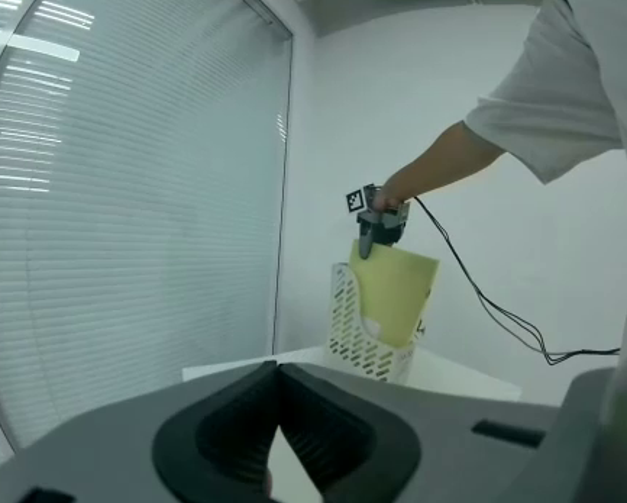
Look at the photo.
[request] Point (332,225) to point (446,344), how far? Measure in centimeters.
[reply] Roughly 85.4 cm in a straight line.
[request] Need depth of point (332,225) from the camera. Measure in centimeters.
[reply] It's 125.0 cm away.
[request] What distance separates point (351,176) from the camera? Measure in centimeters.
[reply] Point (351,176) sits about 122.2 cm away.
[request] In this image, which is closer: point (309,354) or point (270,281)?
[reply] Point (309,354), I think.
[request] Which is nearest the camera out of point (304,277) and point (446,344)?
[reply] That's point (446,344).
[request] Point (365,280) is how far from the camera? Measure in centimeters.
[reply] I'd estimate 61.7 cm.
